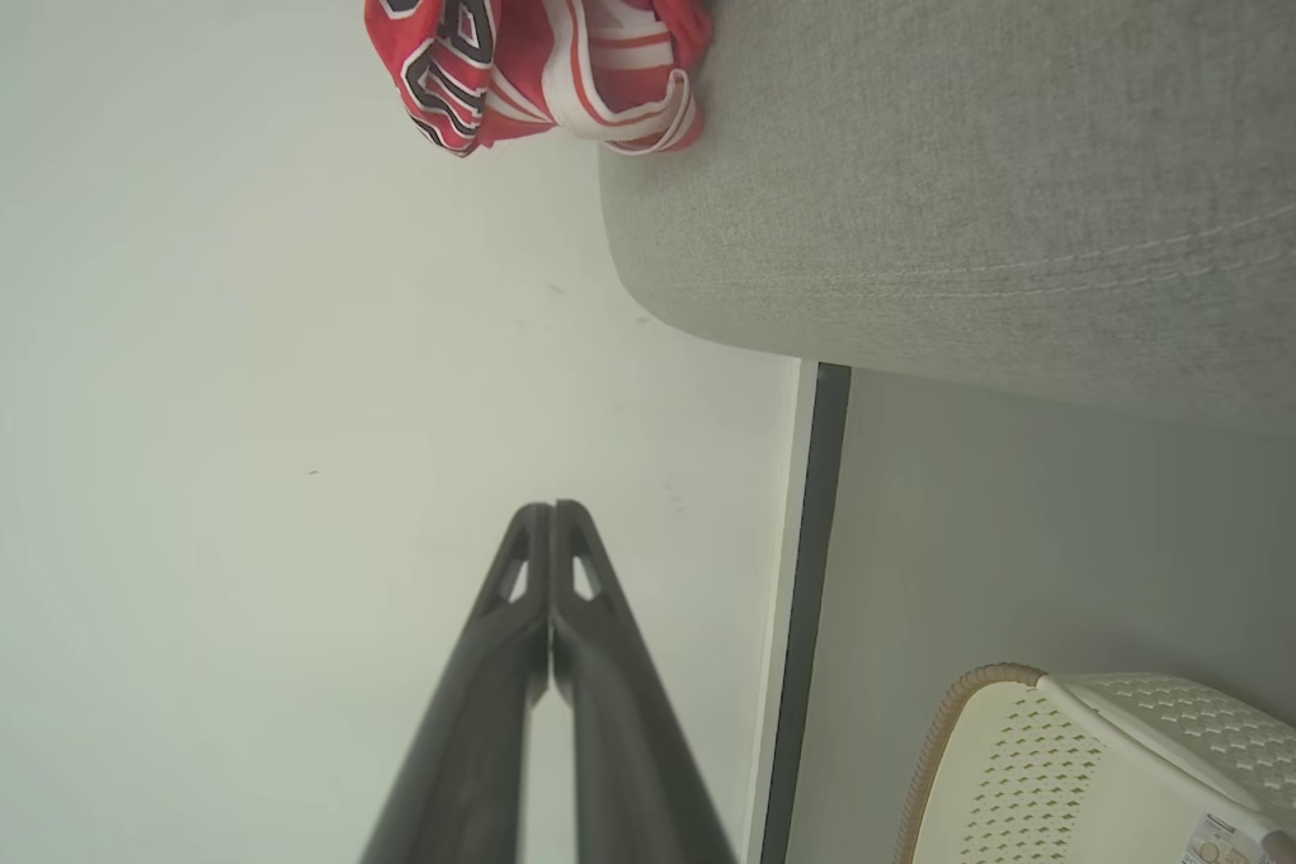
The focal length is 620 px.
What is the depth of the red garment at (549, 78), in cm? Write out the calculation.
Real span ≈ 12.5 cm
Edge pixels: (395, 78), (687, 78)
Apparent span = 687 − 395 = 292 px
Distance from the camera = focal length × real span ÷ apparent span = 620 × 12.5 ÷ 292 = 26.5 cm
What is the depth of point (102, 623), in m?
0.631
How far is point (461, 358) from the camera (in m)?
0.640
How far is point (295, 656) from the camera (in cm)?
68.3
